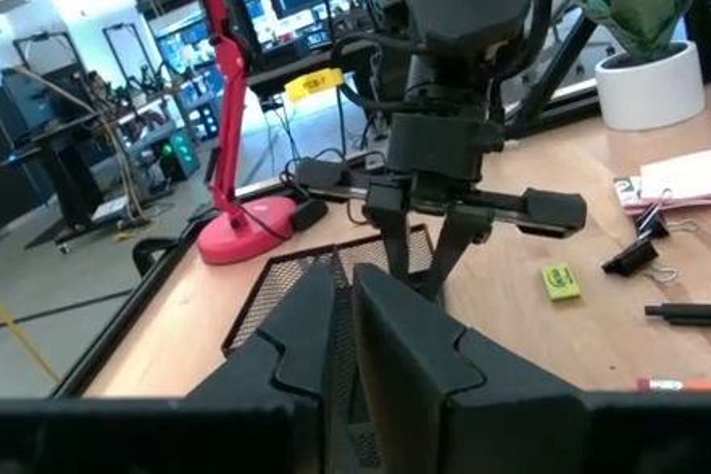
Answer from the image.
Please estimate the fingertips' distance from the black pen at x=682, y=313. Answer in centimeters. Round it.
31
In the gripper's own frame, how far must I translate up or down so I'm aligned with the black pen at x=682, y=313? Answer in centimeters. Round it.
down: 12
